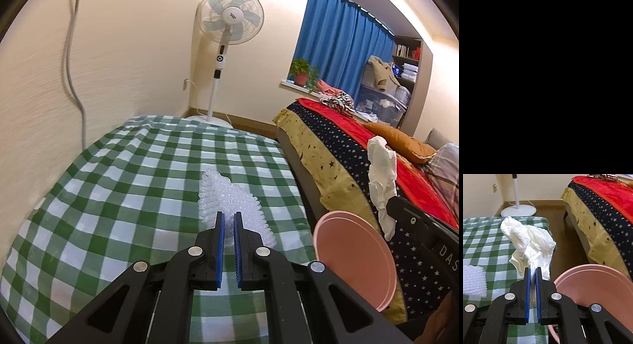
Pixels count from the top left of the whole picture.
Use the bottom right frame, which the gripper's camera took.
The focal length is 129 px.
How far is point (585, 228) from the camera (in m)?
0.63
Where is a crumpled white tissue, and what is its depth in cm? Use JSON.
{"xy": [530, 239], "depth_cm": 13.4}
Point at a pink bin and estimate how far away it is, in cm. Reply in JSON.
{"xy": [601, 291], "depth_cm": 33.5}
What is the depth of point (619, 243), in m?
0.33
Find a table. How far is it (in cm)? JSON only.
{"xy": [469, 245], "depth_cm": 42.7}
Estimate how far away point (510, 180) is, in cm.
140.4
